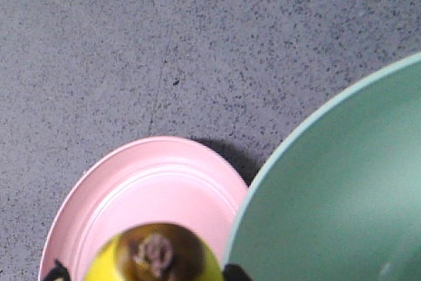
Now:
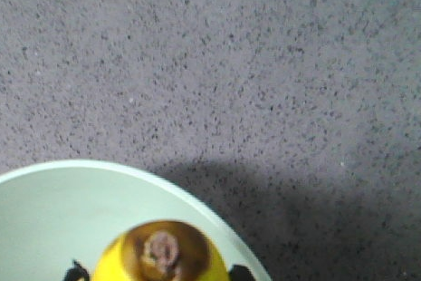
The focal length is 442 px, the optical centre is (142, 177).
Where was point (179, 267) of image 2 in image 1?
moved
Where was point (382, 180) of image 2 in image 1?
out of view
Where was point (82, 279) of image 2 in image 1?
on the gripper
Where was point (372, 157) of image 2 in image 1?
out of view
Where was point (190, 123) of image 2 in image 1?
out of view
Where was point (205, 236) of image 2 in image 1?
moved
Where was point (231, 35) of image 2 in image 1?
out of view
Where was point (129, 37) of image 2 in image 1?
out of view
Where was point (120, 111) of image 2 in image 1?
out of view
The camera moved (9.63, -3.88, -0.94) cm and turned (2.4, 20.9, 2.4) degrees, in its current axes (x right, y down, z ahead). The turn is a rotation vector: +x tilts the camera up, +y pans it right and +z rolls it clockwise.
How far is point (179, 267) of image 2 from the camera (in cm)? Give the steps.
In image 1: it moved, so can't triangulate
Depth by eye ≈ 8.7 cm
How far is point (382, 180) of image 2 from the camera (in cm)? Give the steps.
In image 1: out of view, so can't triangulate
Depth by eye ≈ 24.0 cm
